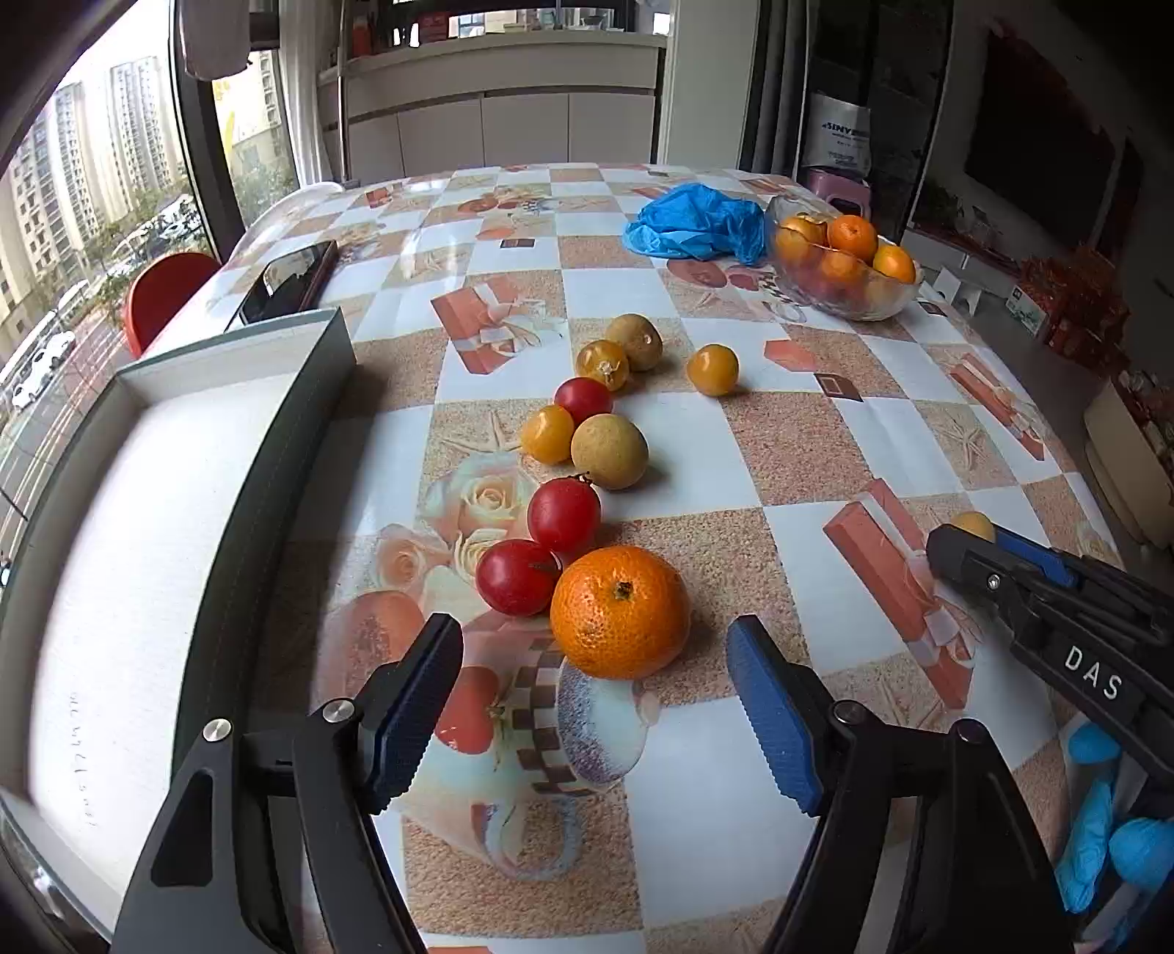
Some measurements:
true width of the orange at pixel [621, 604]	36 mm
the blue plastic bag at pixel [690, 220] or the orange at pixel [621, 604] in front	The orange
